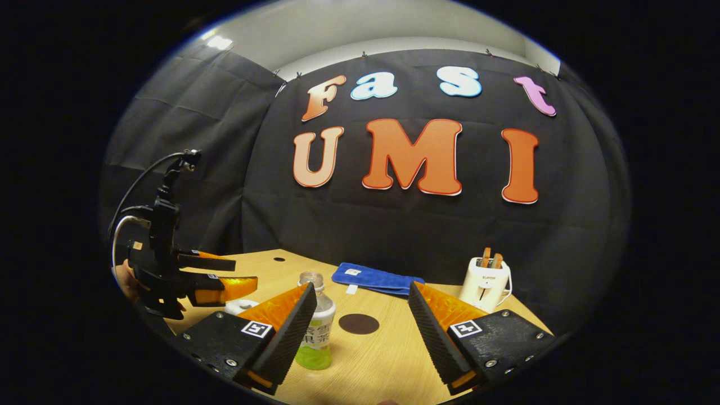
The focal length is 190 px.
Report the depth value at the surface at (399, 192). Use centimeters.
63.0 cm.
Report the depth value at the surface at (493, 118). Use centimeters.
46.1 cm.
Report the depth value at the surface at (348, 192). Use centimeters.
71.4 cm.
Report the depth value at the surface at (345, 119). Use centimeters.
73.3 cm.
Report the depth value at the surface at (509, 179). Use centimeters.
45.3 cm.
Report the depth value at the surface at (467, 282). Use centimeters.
37.4 cm.
